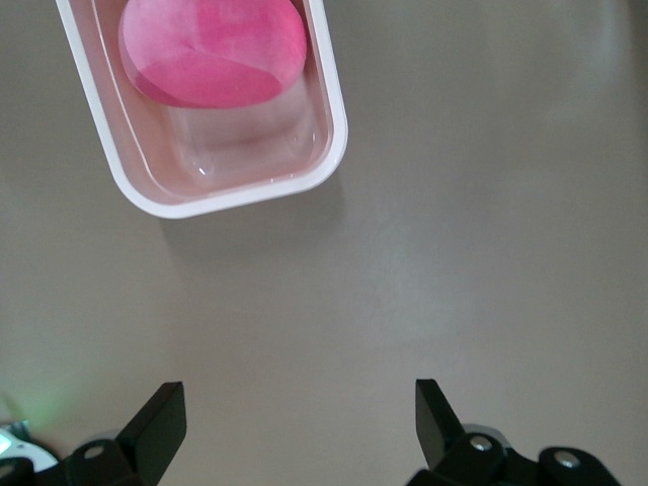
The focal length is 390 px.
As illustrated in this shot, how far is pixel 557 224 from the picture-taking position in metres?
0.531

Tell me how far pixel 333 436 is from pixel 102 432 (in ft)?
1.161

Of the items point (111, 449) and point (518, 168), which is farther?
point (518, 168)

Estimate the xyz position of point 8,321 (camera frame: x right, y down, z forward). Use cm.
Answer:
(-46.0, 11.1, 56.2)

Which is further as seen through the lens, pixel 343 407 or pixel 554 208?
pixel 343 407

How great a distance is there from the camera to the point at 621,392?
0.578 metres

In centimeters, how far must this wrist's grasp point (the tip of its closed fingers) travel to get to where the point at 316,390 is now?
44.4

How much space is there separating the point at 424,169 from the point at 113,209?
42.2 centimetres

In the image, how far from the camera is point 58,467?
10.5 centimetres

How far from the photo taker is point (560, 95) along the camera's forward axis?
50.0 cm

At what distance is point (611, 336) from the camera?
56.2 centimetres

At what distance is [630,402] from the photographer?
1.906 feet

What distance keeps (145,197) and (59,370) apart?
0.376 m

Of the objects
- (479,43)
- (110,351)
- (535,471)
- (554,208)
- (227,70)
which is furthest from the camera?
(110,351)

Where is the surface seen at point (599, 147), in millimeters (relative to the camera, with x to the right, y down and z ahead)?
(361, -129, 512)

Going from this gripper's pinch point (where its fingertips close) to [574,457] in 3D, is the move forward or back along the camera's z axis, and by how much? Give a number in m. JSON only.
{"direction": "back", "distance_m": 0.070}

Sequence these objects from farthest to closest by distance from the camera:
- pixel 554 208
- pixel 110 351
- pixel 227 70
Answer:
pixel 110 351 > pixel 554 208 > pixel 227 70

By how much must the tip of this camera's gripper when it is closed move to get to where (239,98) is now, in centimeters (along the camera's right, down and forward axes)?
(-8.1, -21.3, 24.7)

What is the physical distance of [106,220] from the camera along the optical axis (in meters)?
0.532

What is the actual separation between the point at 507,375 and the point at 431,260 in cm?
21.2

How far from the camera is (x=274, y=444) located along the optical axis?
0.597 m

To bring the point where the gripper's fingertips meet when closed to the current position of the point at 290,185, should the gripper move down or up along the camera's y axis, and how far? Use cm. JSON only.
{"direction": "up", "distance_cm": 11.6}

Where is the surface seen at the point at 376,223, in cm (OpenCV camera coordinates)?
(6.7, -2.9, 53.2)

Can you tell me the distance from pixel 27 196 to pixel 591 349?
0.823 m

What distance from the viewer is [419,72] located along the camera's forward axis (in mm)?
495

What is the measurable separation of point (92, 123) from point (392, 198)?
0.406 meters
